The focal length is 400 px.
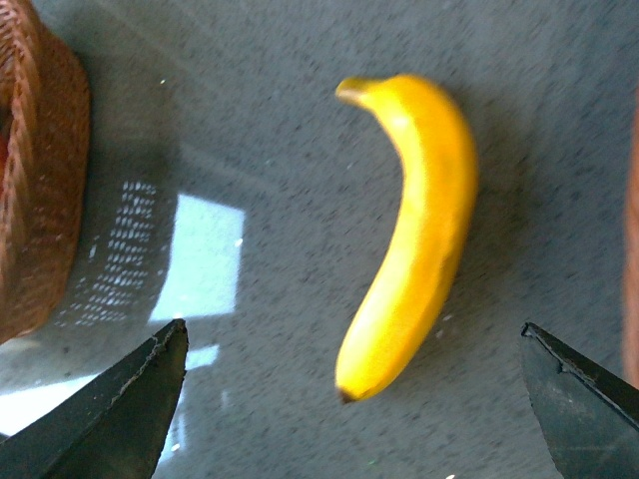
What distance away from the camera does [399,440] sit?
22.2 cm

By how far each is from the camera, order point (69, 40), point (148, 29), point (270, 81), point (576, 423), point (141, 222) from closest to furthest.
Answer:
point (576, 423) < point (270, 81) < point (141, 222) < point (148, 29) < point (69, 40)

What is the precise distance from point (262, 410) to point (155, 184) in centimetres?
18.6

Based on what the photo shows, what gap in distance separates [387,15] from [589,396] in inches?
9.96

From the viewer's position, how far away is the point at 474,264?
21.8 cm

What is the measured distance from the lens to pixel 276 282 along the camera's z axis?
0.855ft

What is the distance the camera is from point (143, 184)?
312 millimetres

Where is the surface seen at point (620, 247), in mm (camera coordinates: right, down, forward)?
(148, 2, 194)

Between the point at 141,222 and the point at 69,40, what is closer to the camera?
the point at 141,222

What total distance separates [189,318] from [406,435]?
16.3 centimetres

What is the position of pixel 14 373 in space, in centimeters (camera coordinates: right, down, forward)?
(-26.2, 11.1, 33.9)

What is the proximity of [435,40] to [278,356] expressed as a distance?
0.723 feet

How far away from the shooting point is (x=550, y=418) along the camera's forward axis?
0.286 feet

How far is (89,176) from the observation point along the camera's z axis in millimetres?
333

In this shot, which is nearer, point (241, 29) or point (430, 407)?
point (430, 407)

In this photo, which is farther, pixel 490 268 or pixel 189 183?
pixel 189 183

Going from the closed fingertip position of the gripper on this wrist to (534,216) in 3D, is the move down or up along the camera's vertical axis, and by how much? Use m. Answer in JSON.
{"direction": "up", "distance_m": 0.038}

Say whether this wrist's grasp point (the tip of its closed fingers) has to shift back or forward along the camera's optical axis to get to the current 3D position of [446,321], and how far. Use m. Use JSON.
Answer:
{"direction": "forward", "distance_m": 0.120}

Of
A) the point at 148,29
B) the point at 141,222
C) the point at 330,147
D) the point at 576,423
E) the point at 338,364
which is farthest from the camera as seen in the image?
the point at 148,29

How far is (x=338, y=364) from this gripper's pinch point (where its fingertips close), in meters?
0.12

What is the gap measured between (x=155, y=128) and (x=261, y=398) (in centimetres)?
22.1

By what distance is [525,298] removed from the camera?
0.679 feet

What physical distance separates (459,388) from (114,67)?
0.37 meters

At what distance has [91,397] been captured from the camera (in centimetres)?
7.0

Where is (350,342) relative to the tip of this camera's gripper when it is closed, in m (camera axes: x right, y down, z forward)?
(0.008, 0.029, 0.106)

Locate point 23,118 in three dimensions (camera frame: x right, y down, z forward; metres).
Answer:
(-0.191, -0.081, 0.253)

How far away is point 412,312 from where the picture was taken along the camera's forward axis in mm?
192
